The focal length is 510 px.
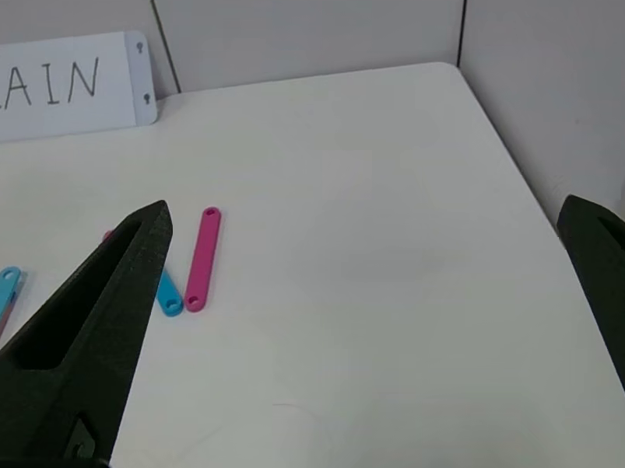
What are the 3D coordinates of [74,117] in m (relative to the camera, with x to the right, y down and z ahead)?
(-0.305, -0.150, 0.657)

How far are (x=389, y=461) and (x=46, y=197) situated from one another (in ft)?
1.532

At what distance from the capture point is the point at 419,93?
658 mm

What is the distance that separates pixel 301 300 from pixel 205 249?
0.365 feet

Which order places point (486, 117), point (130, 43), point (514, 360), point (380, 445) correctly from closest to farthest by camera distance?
1. point (380, 445)
2. point (514, 360)
3. point (486, 117)
4. point (130, 43)

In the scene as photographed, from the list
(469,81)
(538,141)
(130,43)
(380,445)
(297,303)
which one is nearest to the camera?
(380,445)

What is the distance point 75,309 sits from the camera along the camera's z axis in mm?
94

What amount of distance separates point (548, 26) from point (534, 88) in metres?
0.063

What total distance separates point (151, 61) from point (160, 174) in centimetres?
18.8

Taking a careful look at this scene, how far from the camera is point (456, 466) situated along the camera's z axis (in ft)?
1.071

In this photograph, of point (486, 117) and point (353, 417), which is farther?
point (486, 117)

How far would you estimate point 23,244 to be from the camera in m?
0.524

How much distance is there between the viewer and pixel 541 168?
0.516 m

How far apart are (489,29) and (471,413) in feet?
1.518

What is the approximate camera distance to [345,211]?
0.511 metres

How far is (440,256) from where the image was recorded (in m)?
0.456

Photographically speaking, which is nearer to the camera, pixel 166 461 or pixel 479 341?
pixel 166 461

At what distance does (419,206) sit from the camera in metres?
0.506

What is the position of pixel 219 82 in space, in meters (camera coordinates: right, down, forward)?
(-0.127, -0.210, 0.706)

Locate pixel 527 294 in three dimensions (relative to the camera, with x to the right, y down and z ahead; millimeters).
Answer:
(180, 50, 417)

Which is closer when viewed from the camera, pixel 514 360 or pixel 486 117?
pixel 514 360

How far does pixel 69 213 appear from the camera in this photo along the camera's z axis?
551 mm
